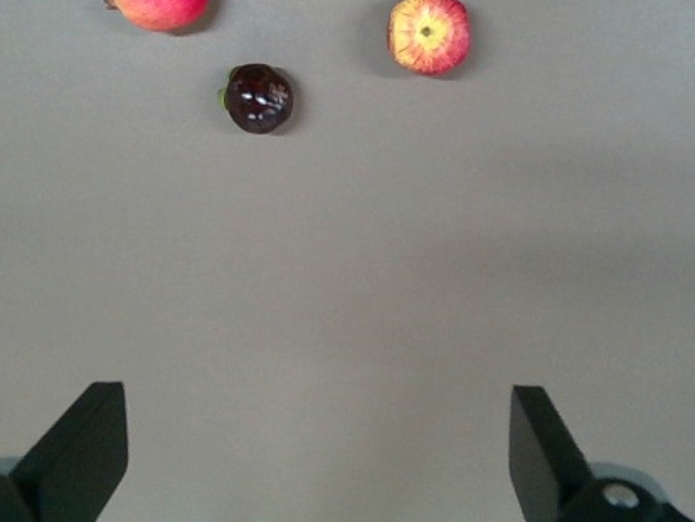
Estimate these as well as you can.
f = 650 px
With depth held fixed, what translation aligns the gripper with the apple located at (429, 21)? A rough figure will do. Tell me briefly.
Roughly 3 inches right and 6 inches up.
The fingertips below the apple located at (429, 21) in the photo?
Yes.
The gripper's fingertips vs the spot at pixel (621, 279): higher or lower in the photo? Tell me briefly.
The gripper's fingertips are lower in the photo.
